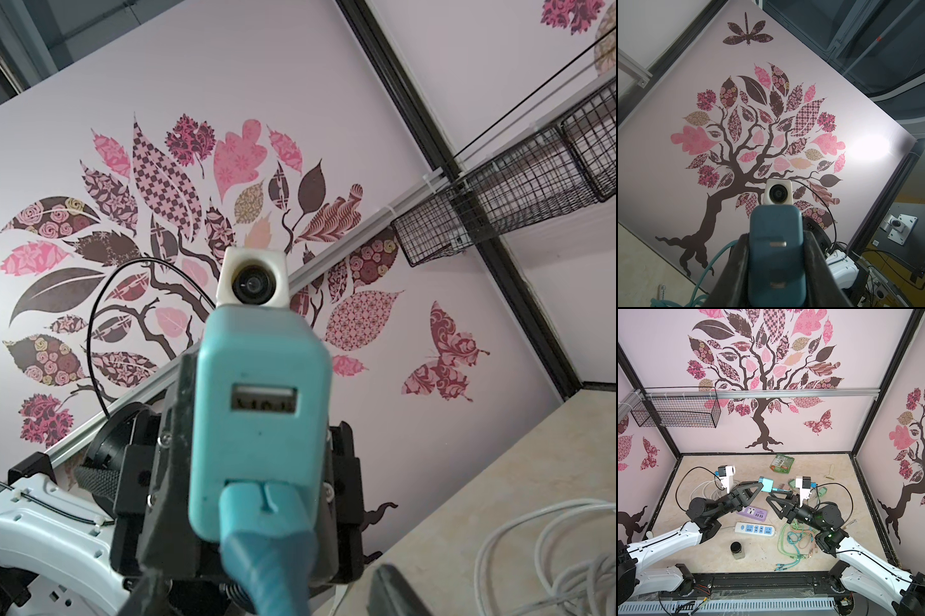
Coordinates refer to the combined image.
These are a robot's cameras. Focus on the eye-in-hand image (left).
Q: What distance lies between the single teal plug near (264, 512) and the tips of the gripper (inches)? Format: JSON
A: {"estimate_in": 1.2}
